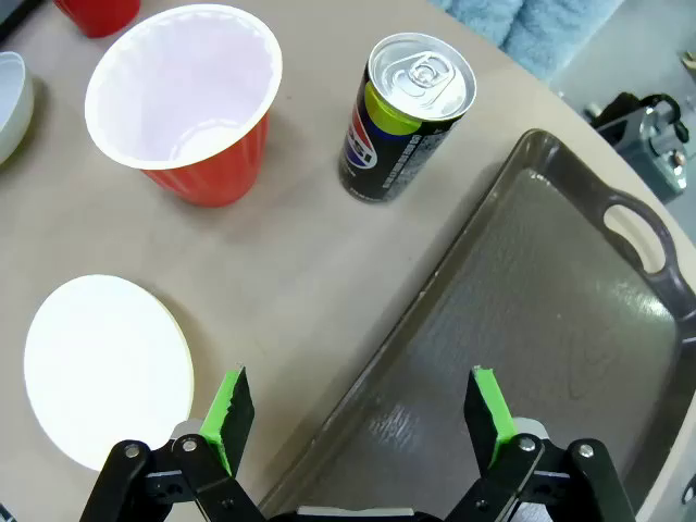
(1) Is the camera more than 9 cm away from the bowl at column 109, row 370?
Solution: Yes.
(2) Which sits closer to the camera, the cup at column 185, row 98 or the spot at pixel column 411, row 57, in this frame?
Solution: Measured from the camera, the closer of the cup at column 185, row 98 and the spot at pixel column 411, row 57 is the spot at pixel column 411, row 57.
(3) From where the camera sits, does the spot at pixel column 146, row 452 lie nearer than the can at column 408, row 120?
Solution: Yes.
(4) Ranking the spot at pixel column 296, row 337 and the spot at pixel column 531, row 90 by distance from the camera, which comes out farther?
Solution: Of the two, the spot at pixel column 296, row 337 and the spot at pixel column 531, row 90, the farther is the spot at pixel column 531, row 90.
